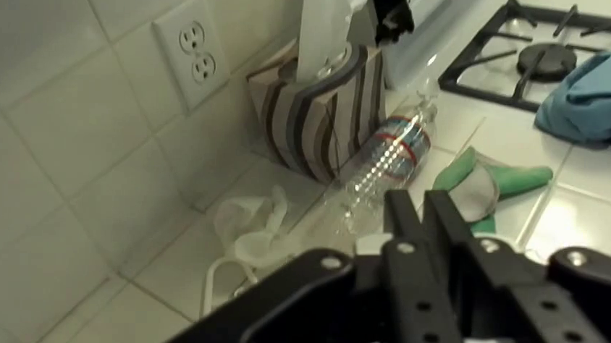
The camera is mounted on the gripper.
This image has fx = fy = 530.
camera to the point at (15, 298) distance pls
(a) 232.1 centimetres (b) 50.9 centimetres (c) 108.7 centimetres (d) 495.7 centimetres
b
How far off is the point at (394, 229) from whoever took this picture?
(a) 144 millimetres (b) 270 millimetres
a
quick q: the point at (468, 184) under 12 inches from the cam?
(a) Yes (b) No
b
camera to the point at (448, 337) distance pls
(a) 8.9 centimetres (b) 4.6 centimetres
a
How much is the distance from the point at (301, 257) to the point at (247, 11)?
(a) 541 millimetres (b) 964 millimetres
a
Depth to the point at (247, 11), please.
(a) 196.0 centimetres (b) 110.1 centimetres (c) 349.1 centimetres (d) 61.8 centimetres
d
